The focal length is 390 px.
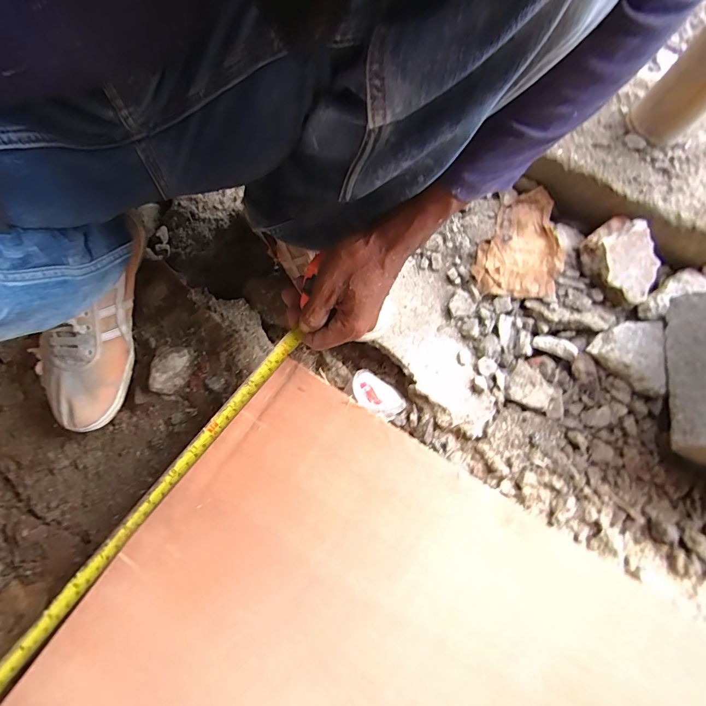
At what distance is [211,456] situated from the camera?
0.375 meters

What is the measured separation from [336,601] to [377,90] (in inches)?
14.79

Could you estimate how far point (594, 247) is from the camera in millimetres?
559

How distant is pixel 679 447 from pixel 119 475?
0.667 metres

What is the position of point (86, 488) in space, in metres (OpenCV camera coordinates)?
(-0.315, 0.160, 0.461)

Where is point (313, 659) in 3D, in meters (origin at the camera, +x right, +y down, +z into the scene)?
(-0.033, 0.256, 0.326)

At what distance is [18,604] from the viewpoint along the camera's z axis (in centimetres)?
45.3

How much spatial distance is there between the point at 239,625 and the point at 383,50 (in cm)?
41.8

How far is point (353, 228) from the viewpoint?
14.32 inches

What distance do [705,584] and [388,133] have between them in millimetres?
616

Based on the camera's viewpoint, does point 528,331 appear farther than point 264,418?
Yes

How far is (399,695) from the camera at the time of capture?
0.319 meters

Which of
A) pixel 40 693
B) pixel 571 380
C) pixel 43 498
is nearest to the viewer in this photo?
pixel 40 693

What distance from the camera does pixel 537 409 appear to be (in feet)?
1.738

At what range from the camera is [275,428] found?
0.390 meters

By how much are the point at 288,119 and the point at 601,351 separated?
0.496 metres

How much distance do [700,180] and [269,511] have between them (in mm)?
723

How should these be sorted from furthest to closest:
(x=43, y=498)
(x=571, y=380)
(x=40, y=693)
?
1. (x=571, y=380)
2. (x=43, y=498)
3. (x=40, y=693)

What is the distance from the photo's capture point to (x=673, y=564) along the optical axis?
47.6 centimetres

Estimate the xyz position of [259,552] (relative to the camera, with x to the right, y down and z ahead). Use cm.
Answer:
(-8.4, 17.9, 35.2)

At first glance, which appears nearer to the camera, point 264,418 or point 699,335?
point 264,418

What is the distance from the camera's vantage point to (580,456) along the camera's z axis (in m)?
0.507

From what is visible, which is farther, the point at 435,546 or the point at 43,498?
the point at 43,498
